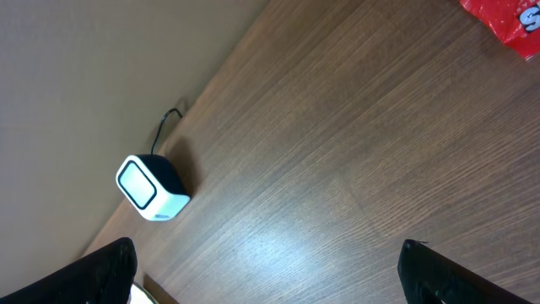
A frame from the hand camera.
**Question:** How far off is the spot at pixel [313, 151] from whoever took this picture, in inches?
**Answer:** 15.2 inches

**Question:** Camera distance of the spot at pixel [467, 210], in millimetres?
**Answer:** 284 millimetres

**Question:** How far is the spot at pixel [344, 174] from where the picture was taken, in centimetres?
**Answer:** 36.0 centimetres

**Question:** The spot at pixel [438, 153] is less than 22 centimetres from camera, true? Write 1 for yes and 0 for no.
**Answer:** 0

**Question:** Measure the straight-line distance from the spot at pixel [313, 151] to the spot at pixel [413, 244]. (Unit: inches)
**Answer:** 11.9 inches

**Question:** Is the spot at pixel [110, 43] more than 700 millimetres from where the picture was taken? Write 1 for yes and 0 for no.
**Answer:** 0

